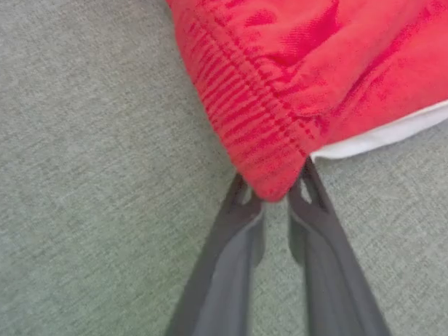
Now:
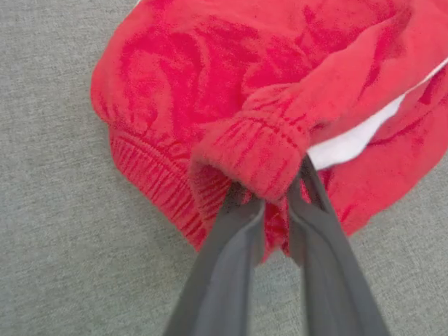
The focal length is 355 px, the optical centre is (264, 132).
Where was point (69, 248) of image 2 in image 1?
out of view
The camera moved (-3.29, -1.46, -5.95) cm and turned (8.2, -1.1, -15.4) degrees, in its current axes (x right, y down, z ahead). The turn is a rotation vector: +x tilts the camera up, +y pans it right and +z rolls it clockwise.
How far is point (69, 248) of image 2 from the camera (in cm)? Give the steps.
Same point in image 1: out of view, so can't triangulate
Estimated depth ≈ 15.1 cm
